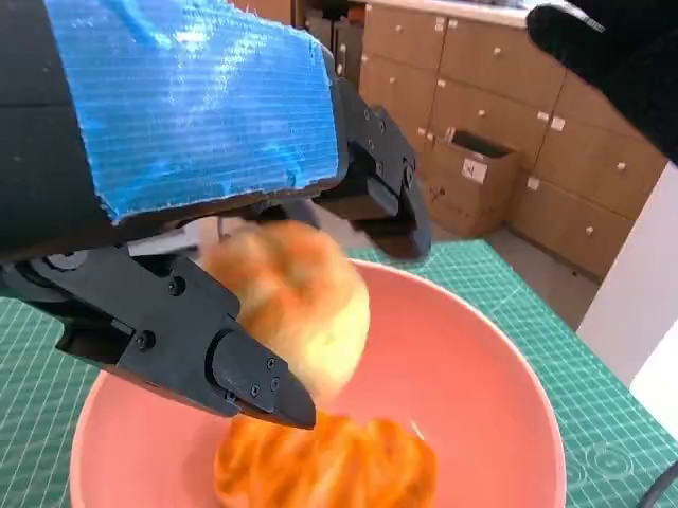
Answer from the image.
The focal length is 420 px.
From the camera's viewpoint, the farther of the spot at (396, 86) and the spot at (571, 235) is the spot at (396, 86).
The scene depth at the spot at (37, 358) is 0.3 metres.
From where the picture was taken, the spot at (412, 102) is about 2.1 metres away.
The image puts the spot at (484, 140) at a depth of 1.8 metres.
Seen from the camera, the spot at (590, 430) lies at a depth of 0.3 metres.
